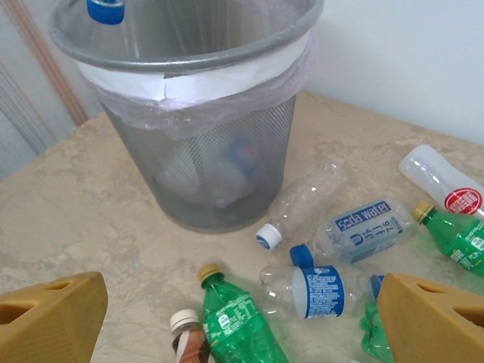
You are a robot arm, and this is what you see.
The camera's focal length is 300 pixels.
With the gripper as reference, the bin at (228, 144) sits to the left.
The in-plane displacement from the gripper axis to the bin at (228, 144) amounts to 1.5 cm left and 2.8 cm down.
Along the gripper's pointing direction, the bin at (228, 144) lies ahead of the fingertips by 20.7 cm.
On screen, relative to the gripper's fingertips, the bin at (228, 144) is higher.
